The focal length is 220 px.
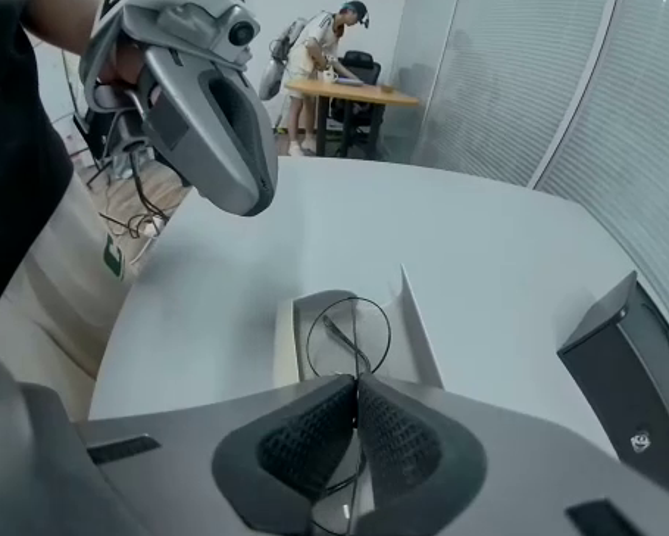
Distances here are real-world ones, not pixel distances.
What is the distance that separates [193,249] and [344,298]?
0.550 ft

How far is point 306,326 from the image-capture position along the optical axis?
0.571 feet

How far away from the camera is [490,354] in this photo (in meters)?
0.164

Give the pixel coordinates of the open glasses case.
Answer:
(290, 335)

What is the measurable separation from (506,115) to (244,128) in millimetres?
1248

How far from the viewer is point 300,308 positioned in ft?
0.600

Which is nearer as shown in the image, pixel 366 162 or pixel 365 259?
pixel 365 259

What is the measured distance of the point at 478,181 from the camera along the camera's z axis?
1.354 feet

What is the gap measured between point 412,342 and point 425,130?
1.893 metres

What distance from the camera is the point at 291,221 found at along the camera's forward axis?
26.1 centimetres

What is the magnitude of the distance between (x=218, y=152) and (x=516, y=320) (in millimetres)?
286

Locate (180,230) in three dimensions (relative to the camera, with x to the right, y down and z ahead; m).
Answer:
(-0.182, -0.043, 0.235)

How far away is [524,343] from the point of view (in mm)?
170

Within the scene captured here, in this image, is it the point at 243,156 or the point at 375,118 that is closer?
the point at 243,156

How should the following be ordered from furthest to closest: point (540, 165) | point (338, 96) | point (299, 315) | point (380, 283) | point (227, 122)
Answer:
point (338, 96) → point (540, 165) → point (380, 283) → point (299, 315) → point (227, 122)

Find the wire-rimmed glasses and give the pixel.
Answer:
(349,337)

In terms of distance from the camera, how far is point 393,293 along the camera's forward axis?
0.203 m

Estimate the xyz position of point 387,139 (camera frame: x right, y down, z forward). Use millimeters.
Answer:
(596, -1501, 2322)

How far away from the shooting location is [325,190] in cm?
31.7
